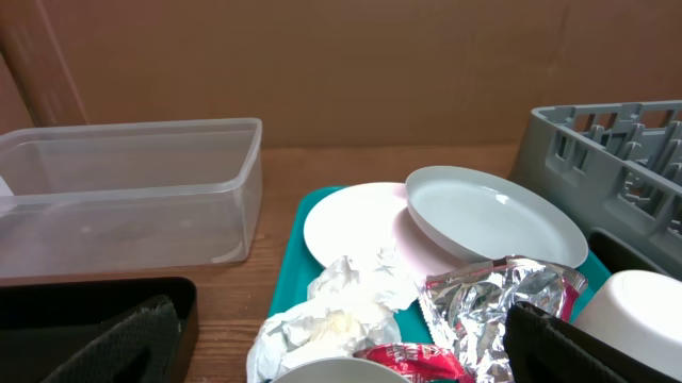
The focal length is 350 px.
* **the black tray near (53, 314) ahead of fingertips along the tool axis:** 14.2 cm
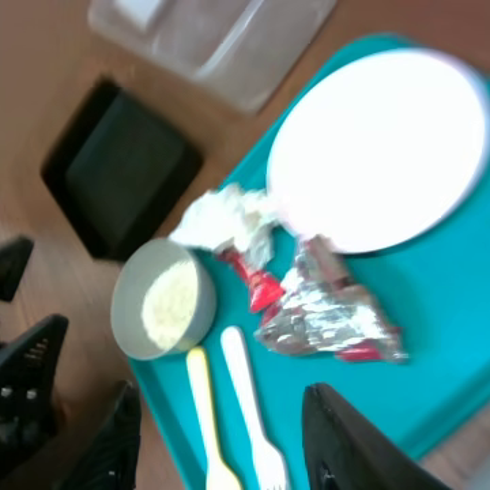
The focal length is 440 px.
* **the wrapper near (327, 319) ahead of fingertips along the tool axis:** 20.7 cm
